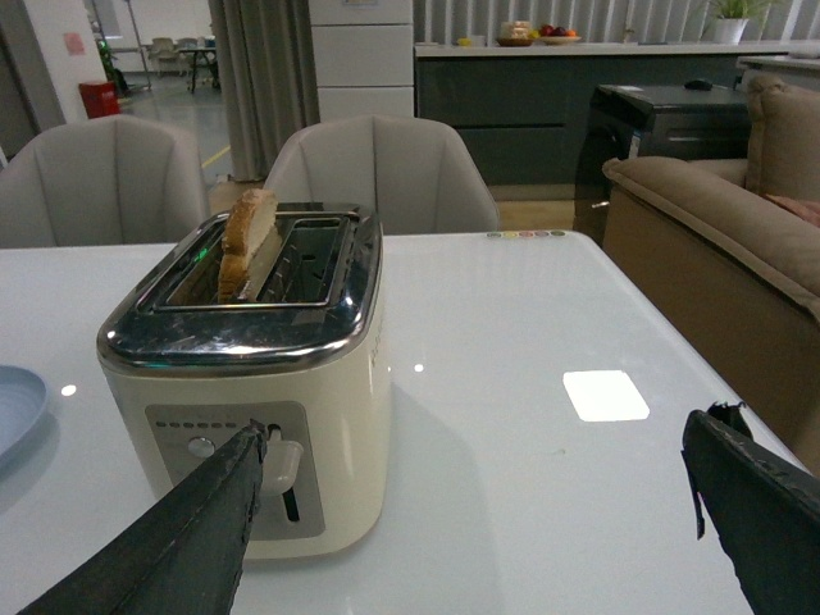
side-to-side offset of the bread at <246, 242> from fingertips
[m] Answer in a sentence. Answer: To line the gripper up with the bread at <246, 242>, it needs to move 0.117 metres left.
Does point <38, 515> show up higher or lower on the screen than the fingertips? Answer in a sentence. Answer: In the shot, point <38, 515> appears lower than the fingertips.
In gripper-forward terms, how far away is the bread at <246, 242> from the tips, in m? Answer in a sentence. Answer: Measured along the approach axis, the fingertips are short of the bread at <246, 242> by 0.237 metres.
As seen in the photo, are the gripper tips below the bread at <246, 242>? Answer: Yes.
